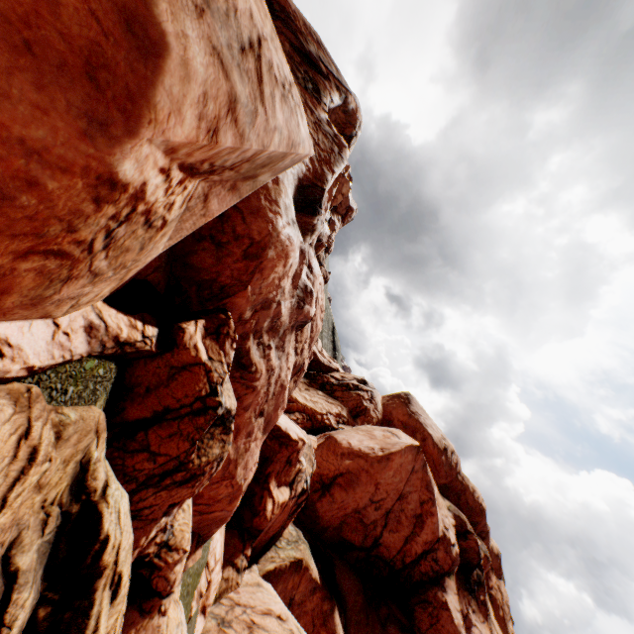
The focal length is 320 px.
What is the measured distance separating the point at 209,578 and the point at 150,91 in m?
13.3

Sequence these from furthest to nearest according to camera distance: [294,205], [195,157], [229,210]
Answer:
[294,205] > [229,210] > [195,157]

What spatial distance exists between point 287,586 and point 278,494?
5.73 meters

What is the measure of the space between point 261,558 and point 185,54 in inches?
855

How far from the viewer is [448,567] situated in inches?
1234

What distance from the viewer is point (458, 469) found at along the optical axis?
142 feet

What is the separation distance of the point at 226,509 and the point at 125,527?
516 cm

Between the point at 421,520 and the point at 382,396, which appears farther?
the point at 382,396

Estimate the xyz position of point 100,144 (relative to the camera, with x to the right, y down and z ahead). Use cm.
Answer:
(-92, -74, 135)

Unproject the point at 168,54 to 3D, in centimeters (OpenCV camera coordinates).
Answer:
(-64, -113, 136)

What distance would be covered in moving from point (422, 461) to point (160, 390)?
31890mm

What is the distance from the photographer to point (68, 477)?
253 cm

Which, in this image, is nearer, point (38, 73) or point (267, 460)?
point (38, 73)

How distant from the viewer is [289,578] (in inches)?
680

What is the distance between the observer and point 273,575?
16500 millimetres

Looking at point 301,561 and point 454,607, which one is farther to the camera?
point 454,607

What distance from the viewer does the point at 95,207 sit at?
5.18 feet

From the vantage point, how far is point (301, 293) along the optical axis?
6.51 meters

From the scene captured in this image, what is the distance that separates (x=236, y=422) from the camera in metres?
5.97

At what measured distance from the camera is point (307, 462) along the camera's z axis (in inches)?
788

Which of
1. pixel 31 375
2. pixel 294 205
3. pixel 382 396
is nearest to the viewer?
pixel 31 375

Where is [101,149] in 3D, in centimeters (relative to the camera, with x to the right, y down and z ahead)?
(-93, -72, 136)

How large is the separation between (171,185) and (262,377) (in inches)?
168
